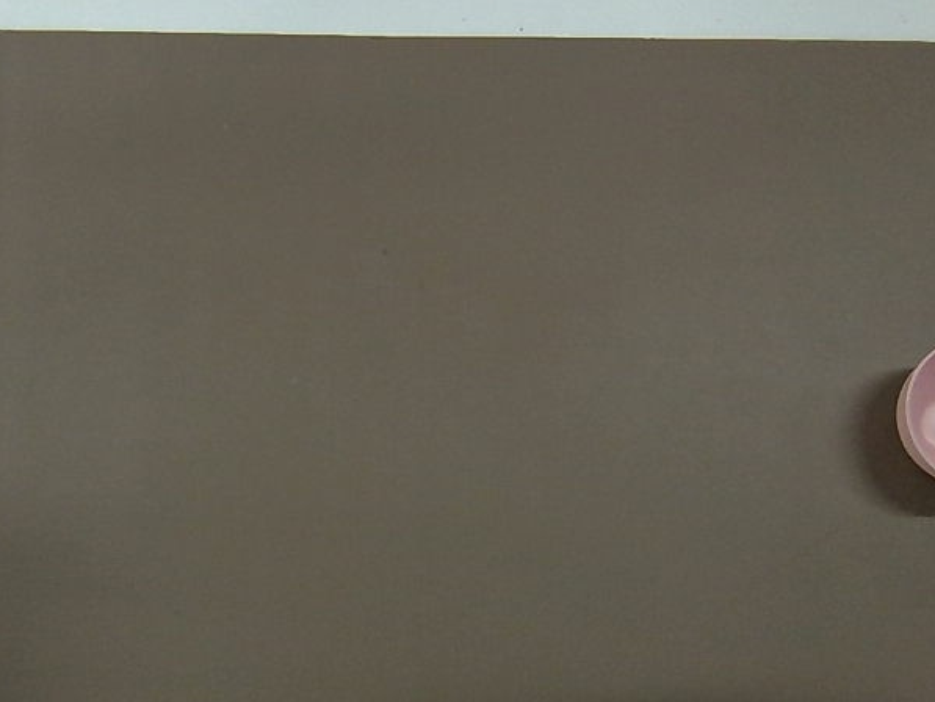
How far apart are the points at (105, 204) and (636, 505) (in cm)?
50.9
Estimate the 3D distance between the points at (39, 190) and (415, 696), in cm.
52.3
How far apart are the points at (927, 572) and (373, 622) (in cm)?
45.2
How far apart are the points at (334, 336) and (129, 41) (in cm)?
31.7
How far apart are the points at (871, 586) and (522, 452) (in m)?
0.300
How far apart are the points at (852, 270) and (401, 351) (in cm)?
38.5
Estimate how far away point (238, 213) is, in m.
0.907
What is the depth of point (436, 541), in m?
0.874
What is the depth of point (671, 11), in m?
0.940
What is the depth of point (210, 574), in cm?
86.4
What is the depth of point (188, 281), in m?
0.896
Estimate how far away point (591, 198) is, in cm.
91.5
